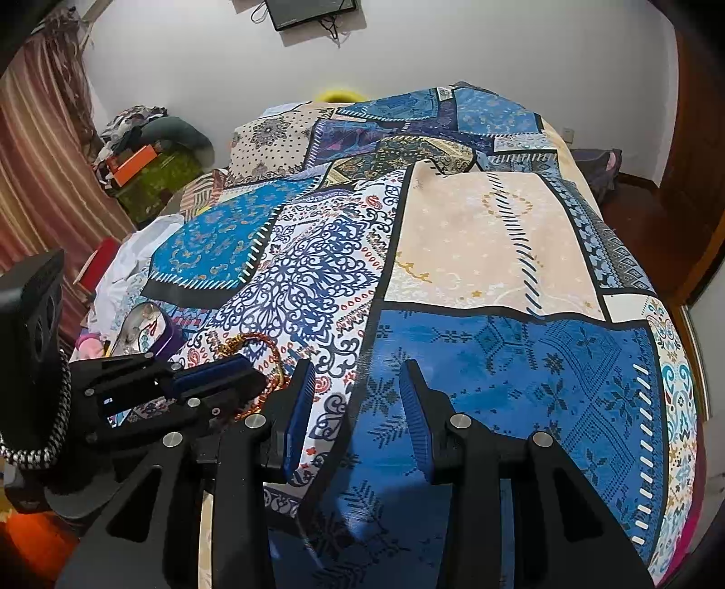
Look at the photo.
### Is point (260, 91) at less than 200 cm from the camera? Yes or no?
yes

### Need depth of point (511, 366) from the camera. Give it in centimetres. A rough figure will do. Number only.
13

### point (587, 262) further from lens than point (217, 165)
Yes or no?
no

### Check: point (484, 333) nearer than 20 cm to camera? Yes or no?
yes

### What depth would a depth sensor at the camera report for point (470, 138)? Give it in centimetres. A rough figure will do. Number only.
45

### How far is point (149, 395) from me, looking through this camera? Give it in centimetres. A rough figure will do. Number only.
13

